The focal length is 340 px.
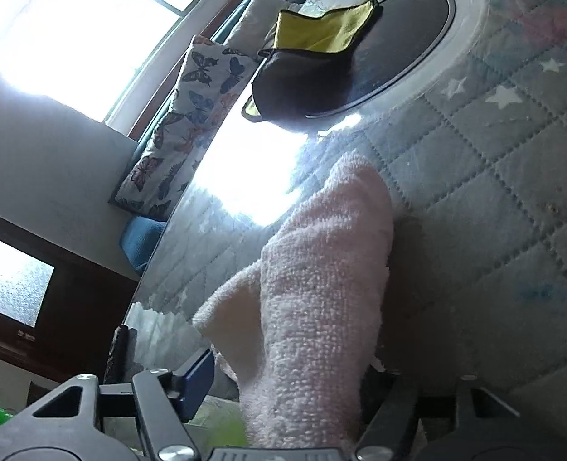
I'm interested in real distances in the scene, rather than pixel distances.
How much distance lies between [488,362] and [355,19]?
43.4 cm

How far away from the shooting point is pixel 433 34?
0.818 ft

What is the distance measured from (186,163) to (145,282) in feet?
4.13

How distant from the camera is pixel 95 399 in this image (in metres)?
0.07

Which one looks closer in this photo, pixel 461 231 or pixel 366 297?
pixel 366 297

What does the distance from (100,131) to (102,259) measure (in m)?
0.75

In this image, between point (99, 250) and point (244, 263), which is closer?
point (244, 263)

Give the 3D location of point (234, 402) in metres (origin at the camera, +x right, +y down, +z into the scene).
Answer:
(-0.033, 0.114, 0.203)

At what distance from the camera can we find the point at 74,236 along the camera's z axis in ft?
5.37

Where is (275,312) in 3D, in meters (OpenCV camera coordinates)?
(-0.003, 0.028, 0.112)

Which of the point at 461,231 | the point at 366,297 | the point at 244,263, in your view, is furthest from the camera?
the point at 244,263

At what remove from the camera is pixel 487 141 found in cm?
15.9

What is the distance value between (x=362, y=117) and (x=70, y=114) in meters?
1.93

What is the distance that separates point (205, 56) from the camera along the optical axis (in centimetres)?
175.4

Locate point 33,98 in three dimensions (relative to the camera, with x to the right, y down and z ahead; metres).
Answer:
(-1.404, -0.822, 1.437)

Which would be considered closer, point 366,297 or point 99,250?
point 366,297

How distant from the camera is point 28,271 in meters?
1.68

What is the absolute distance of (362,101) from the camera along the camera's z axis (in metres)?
0.28

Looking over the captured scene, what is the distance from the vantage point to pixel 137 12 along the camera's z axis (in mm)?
2258

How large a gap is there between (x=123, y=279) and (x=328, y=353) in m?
1.94

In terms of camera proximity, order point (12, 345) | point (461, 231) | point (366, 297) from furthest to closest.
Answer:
point (12, 345)
point (461, 231)
point (366, 297)

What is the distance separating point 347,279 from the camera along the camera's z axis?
0.12 metres

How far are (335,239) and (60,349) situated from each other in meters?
2.32
